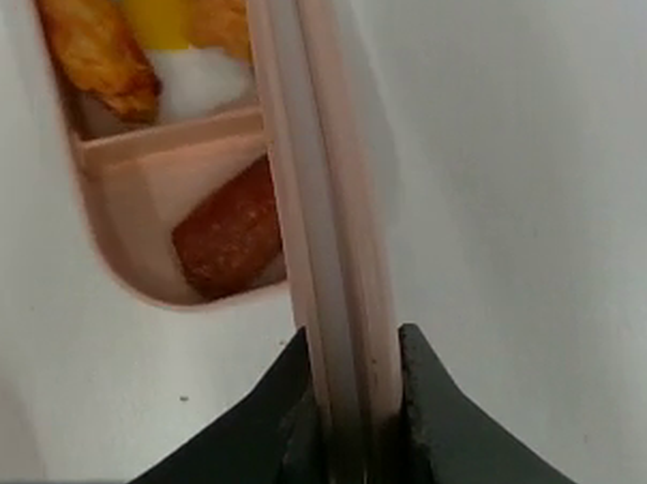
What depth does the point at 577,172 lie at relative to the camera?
0.370 m

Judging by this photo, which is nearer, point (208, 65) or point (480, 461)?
point (480, 461)

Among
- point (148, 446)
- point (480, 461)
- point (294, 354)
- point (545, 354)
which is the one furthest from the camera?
point (545, 354)

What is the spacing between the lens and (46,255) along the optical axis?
1.113ft

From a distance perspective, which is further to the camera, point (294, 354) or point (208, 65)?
point (208, 65)

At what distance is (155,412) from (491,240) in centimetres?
15.8

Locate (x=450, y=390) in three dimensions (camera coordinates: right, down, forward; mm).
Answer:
(17, 20, 112)

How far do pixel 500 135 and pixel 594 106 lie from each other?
4.8cm

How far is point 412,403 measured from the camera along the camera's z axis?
10.7cm

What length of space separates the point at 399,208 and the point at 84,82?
137mm

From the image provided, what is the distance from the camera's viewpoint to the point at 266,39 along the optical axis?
10.9 centimetres

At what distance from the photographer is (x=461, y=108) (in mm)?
367

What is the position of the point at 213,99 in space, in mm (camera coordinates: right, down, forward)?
(-45, -59, 348)

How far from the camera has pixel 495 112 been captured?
14.53 inches

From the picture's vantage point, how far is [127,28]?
32.8 cm

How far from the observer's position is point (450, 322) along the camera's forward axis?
1.164 feet

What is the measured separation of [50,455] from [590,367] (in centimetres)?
22.6

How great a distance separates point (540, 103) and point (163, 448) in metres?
0.219

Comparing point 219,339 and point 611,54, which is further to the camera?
point 611,54

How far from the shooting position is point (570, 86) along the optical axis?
0.375 meters

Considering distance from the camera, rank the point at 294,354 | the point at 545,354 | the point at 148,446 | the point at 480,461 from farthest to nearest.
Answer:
1. the point at 545,354
2. the point at 148,446
3. the point at 294,354
4. the point at 480,461

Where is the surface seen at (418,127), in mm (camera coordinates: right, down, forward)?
(42, -50, 364)

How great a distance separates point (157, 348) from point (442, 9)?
192mm
